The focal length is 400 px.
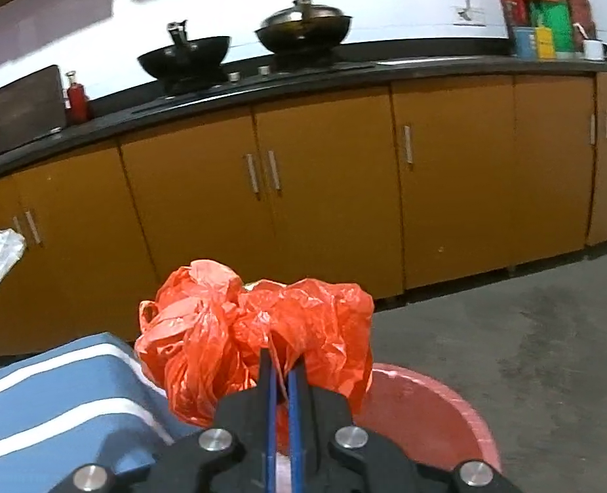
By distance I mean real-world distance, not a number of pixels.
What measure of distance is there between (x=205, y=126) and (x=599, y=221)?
143.5cm

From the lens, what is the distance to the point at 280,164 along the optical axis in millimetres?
1071

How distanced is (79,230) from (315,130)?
0.74m

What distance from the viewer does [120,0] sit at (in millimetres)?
1276

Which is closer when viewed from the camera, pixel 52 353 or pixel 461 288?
pixel 52 353

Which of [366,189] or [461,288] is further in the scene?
[461,288]

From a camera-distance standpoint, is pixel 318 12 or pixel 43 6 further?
pixel 43 6

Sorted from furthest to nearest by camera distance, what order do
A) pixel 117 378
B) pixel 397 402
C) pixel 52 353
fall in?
pixel 52 353 > pixel 117 378 > pixel 397 402

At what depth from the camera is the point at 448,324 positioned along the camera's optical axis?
1203 millimetres

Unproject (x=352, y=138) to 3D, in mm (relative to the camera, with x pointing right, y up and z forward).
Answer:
(134, 292, 1062)

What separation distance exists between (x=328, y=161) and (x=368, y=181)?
130mm

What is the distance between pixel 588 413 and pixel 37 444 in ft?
3.69

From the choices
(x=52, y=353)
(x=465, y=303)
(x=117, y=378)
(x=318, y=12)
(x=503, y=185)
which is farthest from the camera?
(x=465, y=303)

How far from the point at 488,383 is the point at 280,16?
122.9cm

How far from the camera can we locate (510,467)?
70.6cm

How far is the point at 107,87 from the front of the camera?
1.41 m

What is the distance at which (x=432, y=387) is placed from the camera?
0.37 metres

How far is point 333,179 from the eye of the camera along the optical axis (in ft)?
3.62

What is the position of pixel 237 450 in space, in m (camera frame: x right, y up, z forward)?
(-0.013, -0.043, 0.076)

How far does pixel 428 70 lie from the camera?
0.99 m

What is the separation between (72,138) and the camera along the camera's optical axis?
0.96 metres

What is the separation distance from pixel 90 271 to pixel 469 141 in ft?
4.00

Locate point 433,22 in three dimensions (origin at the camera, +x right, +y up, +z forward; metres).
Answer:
(0.554, 0.937, 1.440)
